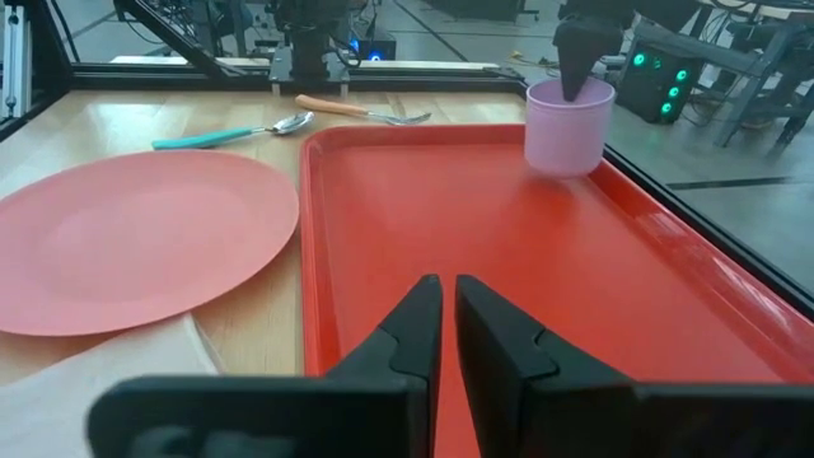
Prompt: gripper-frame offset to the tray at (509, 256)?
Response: Right by 3.1 in, then down by 3.7 in, then forward by 9.1 in

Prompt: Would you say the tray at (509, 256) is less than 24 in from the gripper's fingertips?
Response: Yes

